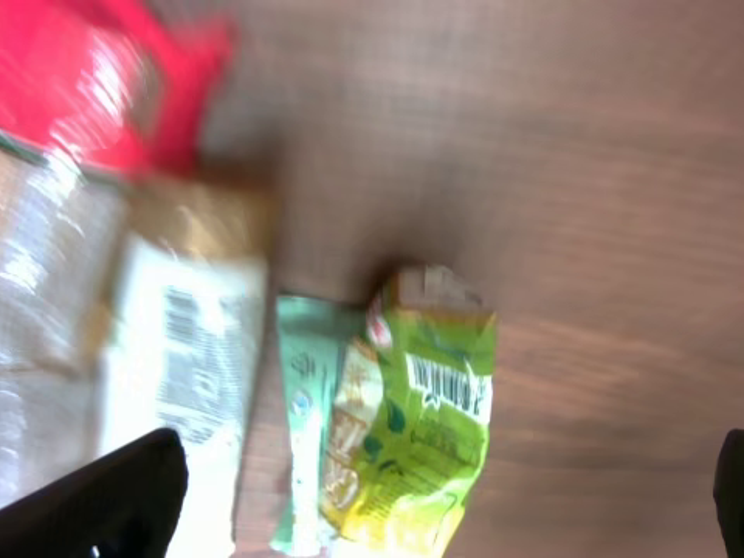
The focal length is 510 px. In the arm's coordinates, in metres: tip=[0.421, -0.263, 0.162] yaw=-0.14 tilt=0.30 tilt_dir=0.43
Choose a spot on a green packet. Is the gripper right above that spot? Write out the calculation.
Green packet: pixel (406, 448)
Where the gripper would land: (357, 253)
Gap right in the image ≈ 0.010 m
Gap up in the image ≈ -0.064 m
Image right, in the arm's axes = (cos(yaw), sin(yaw)) = (cos(-0.14), sin(-0.14)) = (0.990, -0.140)
Image up, in the arm's axes = (-sin(yaw), cos(yaw)) = (0.140, 0.990)
Move = gap right × image right + gap up × image up = 0.010 × (0.990, -0.140) + (-0.064) × (0.140, 0.990) = (0.001, -0.065) m
Goal = tip + move = (0.421, -0.263) + (0.001, -0.065) = (0.422, -0.328) m
Distance to move = √(0.001² + (-0.065)²) = 0.065 m
Lined up (within 0.02 m)? 0.065 ≥ 0.02, so no
